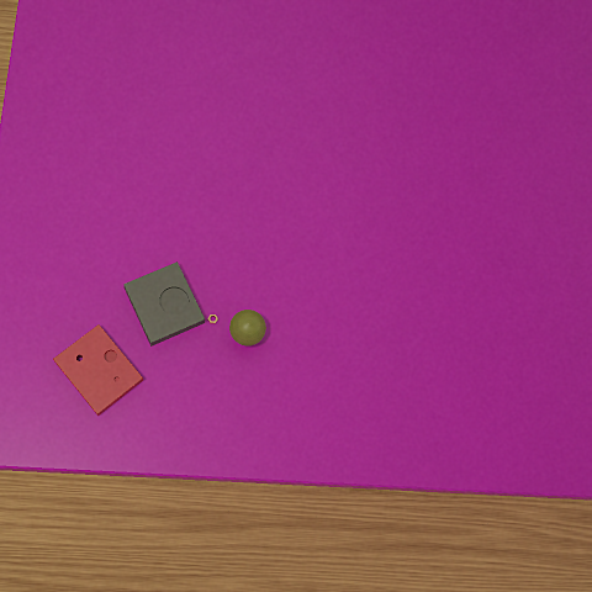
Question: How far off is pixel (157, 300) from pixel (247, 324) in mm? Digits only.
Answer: 105

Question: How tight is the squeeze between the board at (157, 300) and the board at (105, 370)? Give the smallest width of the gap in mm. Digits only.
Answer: 30

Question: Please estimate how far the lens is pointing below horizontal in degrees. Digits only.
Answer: 70

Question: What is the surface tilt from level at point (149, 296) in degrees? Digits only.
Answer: 0

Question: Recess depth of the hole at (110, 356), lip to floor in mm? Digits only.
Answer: 6

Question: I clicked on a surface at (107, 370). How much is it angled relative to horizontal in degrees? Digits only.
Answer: 1

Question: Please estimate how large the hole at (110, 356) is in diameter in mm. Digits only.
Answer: 14

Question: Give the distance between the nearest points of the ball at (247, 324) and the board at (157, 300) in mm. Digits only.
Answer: 28

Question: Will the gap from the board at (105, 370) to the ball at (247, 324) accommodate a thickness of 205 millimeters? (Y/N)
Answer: N

